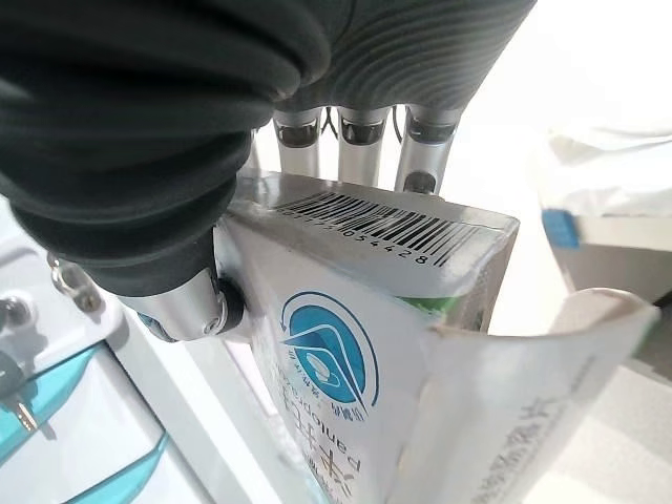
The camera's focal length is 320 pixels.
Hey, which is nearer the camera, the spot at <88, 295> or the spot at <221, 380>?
the spot at <88, 295>
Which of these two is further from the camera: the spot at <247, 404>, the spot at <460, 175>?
the spot at <460, 175>
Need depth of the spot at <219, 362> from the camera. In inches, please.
10.4 inches
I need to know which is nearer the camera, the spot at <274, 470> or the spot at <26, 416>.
the spot at <26, 416>
